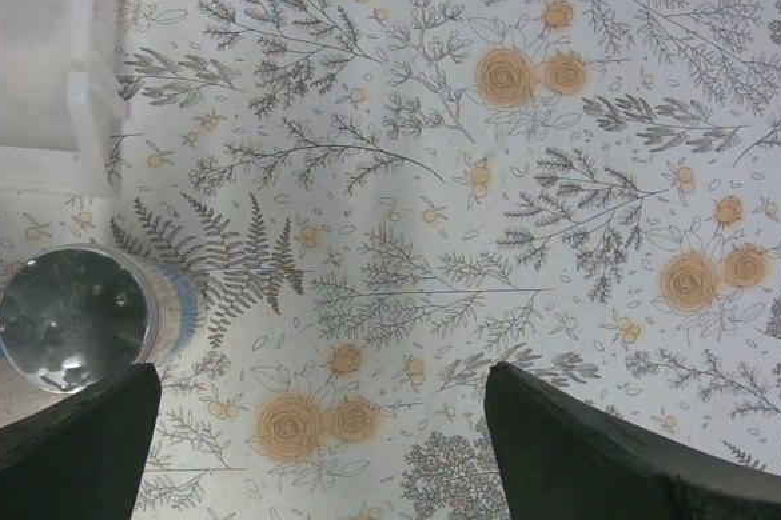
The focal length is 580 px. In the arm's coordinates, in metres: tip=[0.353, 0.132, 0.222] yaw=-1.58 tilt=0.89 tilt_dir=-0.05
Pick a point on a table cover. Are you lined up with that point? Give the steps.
Table cover: at (552, 216)
Spot straight below the gripper: (307, 336)
Gap right in the image ~ 0.160 m
Gap up in the image ~ 0.076 m
Image right, in the arm's axes = (cos(yaw), sin(yaw)) = (cos(-1.58), sin(-1.58)) = (-0.009, -1.000)
Image up, in the arm's axes = (-sin(yaw), cos(yaw)) = (1.000, -0.009)
Move = gap right * image right + gap up * image up = 0.160 * (-0.009, -1.000) + 0.076 * (1.000, -0.009) = (0.075, -0.161) m
Target = tip + move = (0.353, 0.132) + (0.075, -0.161) = (0.428, -0.029) m
Length of the move = sqrt(0.075**2 + (-0.161)**2) = 0.178 m
Lined up (within 0.02 m)? 0.178 >= 0.02, so no
